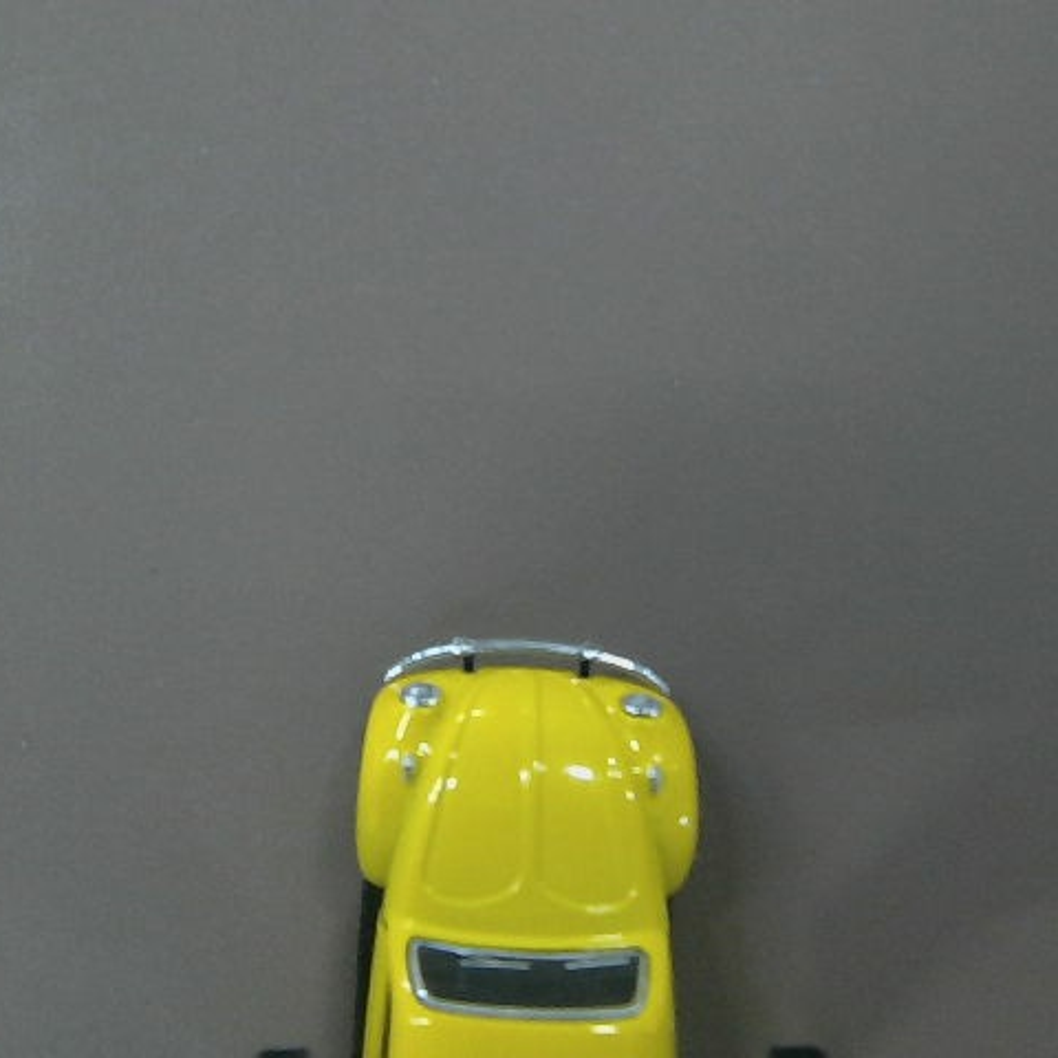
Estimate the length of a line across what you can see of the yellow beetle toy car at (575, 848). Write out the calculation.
True size ≈ 4.8 cm
Opposite edges: (358, 848), (697, 848)
Size in the image = 697 − 358 = 339 px
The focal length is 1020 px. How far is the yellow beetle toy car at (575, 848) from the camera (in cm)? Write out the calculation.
Distance from the camera = focal length × true size ÷ size in the image = 1020 × 4.8 ÷ 339 = 14.4 cm
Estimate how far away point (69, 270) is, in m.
0.175
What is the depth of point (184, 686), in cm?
16.7
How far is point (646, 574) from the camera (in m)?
0.170
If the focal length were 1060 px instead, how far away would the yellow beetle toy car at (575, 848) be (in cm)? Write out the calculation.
Distance from the camera = focal length × true size ÷ size in the image = 1060 × 4.8 ÷ 339 = 15.0 cm
